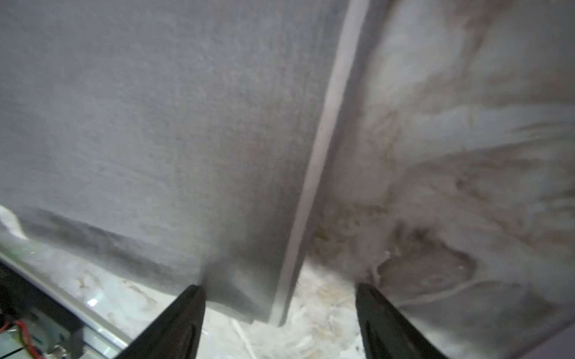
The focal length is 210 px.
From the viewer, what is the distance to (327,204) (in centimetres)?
8.9

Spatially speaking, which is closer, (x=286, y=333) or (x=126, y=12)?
(x=126, y=12)

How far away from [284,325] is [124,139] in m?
0.115

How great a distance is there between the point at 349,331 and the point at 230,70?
124mm

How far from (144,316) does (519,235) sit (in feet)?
0.721

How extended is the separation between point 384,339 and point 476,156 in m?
0.067

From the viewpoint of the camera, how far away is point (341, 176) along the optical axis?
0.084 m

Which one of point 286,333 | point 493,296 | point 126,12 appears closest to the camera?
point 126,12

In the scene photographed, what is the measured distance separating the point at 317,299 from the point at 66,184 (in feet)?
0.404

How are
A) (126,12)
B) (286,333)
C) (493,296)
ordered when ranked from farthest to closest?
1. (286,333)
2. (493,296)
3. (126,12)

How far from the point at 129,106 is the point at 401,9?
9.1 cm

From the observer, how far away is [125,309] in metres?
0.157

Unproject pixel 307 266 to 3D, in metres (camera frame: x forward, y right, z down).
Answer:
(0.101, 0.010, 0.040)

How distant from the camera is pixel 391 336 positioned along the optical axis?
69 mm

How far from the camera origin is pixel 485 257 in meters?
0.080

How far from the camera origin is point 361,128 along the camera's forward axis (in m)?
0.077

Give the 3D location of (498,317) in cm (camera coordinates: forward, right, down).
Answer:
(8.6, 8.5, 5.2)

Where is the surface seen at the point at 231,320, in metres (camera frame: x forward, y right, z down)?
(0.129, -0.036, 0.083)

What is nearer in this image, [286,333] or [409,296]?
[409,296]

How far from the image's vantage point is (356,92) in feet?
0.240

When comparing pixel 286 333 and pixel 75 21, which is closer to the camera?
pixel 75 21

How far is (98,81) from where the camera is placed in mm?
66

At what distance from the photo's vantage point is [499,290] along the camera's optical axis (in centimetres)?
8.2
